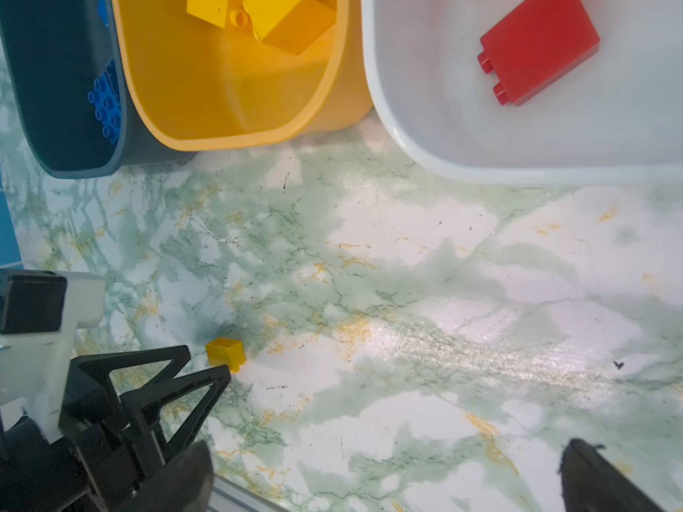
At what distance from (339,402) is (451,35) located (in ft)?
0.783

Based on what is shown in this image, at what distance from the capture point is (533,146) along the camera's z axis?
0.537 feet

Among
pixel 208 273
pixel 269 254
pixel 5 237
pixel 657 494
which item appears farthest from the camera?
pixel 5 237

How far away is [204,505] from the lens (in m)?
0.099

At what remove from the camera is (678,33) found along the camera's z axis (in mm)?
126

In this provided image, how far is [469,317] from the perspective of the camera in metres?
0.201

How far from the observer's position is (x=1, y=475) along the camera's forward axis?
0.733ft

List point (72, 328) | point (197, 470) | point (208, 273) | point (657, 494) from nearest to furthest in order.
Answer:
point (197, 470)
point (657, 494)
point (72, 328)
point (208, 273)

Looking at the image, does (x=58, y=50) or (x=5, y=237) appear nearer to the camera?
(x=58, y=50)

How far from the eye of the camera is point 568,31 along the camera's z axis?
136 mm

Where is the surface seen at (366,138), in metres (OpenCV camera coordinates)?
(0.017, -0.068, 0.220)

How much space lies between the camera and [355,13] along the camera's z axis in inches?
5.65

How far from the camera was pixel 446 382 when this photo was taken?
0.715 feet

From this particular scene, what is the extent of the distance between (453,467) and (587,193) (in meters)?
0.178

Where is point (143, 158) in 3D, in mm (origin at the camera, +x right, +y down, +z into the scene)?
(-140, -66, 276)

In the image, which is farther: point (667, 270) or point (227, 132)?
point (227, 132)

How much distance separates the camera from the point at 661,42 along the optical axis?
130 millimetres

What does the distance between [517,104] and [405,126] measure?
0.202 ft

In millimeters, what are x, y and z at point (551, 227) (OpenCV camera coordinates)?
(106, -13, 168)

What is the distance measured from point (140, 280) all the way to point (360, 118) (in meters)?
0.321

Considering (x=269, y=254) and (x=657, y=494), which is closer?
(x=657, y=494)

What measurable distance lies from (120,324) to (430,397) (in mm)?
397

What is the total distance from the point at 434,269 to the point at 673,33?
0.144m
